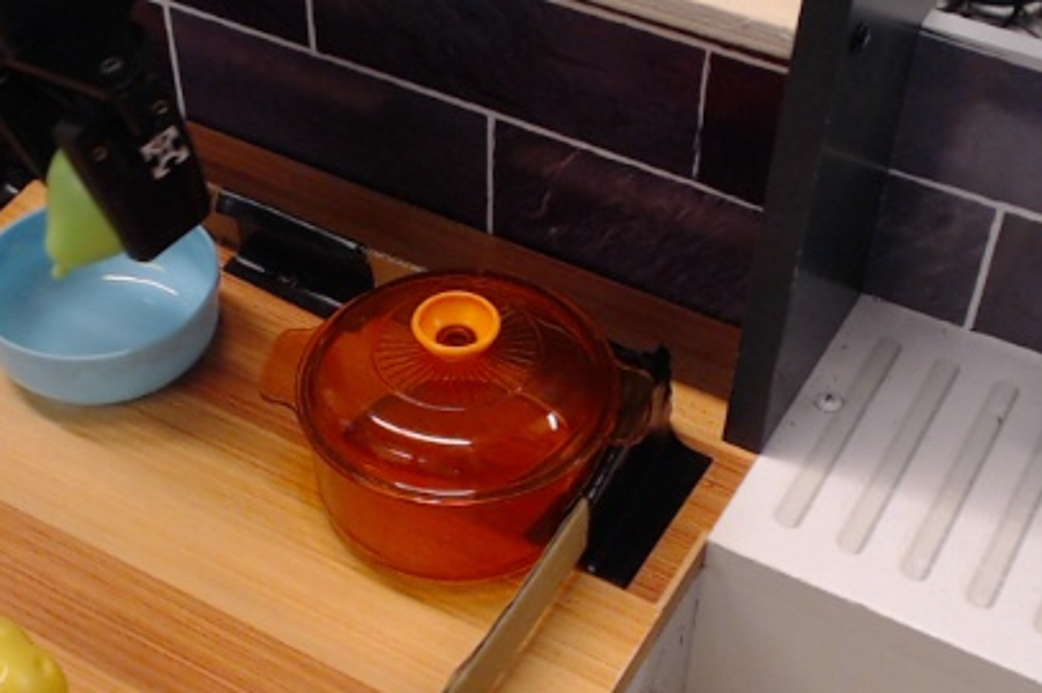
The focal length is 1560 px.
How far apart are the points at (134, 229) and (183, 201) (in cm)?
2.0
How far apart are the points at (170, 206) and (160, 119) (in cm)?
3.2
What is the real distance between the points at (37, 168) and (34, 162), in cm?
0.2
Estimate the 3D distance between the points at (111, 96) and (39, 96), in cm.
6.0
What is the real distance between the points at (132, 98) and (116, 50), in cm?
1.8
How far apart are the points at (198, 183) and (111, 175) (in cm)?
2.9
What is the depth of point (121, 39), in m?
0.382
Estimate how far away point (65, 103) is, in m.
0.403
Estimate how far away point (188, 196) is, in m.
0.424
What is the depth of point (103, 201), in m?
0.399
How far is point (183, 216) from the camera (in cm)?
42.6
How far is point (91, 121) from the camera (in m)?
0.388
